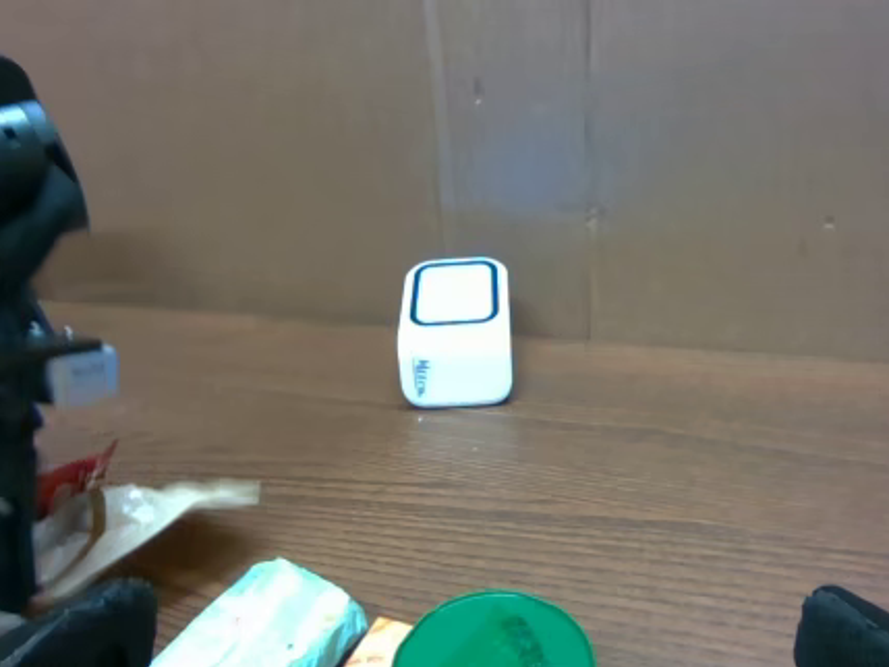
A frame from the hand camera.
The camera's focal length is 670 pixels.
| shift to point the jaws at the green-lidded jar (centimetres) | 1 to the right; 10 down |
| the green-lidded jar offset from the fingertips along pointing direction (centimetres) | 9 |
